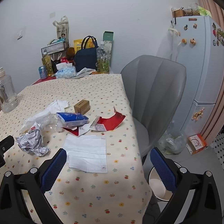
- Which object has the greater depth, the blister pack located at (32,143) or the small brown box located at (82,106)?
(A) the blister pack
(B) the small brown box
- (B)
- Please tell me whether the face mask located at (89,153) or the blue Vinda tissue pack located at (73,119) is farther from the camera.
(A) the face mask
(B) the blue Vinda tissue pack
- (B)
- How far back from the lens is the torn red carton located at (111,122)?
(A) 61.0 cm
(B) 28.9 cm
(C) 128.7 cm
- (B)
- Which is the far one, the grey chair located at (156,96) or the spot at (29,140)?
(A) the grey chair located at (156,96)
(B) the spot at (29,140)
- (A)
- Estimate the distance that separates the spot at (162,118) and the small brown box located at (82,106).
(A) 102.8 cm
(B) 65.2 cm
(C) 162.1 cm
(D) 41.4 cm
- (D)
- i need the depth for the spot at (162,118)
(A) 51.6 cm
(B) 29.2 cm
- (A)
